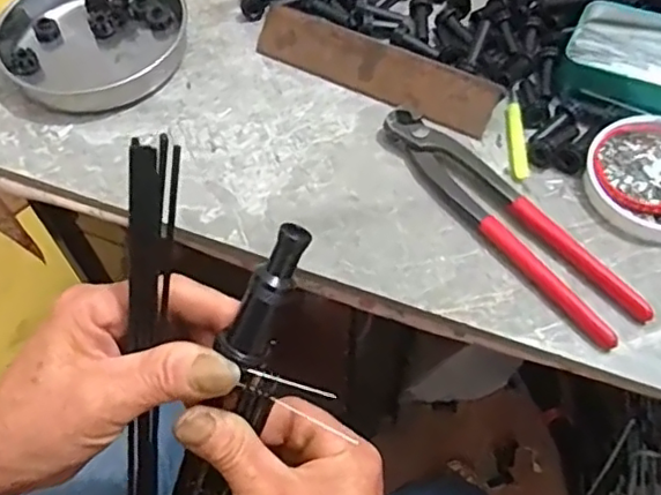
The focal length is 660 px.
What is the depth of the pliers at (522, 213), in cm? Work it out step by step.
Opposite edges: (385, 118), (616, 338)
Real size across the line of sight ≈ 19.4 cm
Size in the image = √((616 - 385)² + (338 - 118)²) = 319 px
Depth = focal length × real size / size in the image = 660 × 19.4 / 319 = 40.1 cm
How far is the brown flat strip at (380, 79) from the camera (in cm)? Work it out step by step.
Opposite edges: (263, 23), (491, 114)
Real size across the line of sight ≈ 17.3 cm
Size in the image = √((491 - 263)² + (114 - 23)²) = 245 px
Depth = focal length × real size / size in the image = 660 × 17.3 / 245 = 46.6 cm
